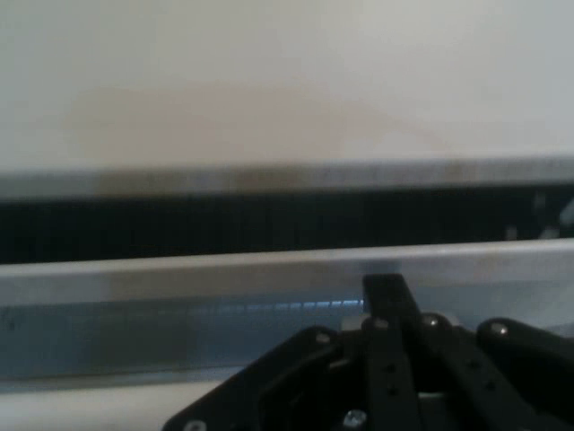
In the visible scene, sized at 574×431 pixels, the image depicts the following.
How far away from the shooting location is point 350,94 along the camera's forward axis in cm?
20.7

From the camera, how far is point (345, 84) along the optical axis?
0.683 feet

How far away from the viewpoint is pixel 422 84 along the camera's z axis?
21.2cm

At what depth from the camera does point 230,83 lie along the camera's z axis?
0.207 metres

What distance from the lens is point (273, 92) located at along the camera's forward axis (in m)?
0.205
